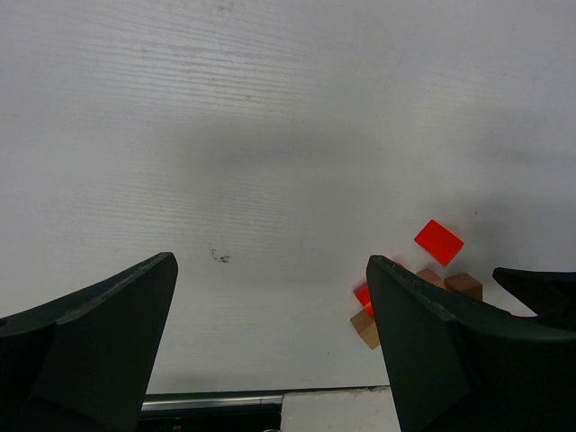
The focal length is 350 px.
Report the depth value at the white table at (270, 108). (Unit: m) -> Somewhere near 0.263 m.
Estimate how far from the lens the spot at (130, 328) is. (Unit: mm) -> Around 108 mm.
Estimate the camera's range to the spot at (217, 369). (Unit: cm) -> Roughly 32.4 cm.
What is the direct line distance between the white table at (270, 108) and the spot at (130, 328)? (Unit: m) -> Estimated: 0.198 m.
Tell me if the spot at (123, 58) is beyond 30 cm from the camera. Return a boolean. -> False
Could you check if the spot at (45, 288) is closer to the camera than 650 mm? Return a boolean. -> True
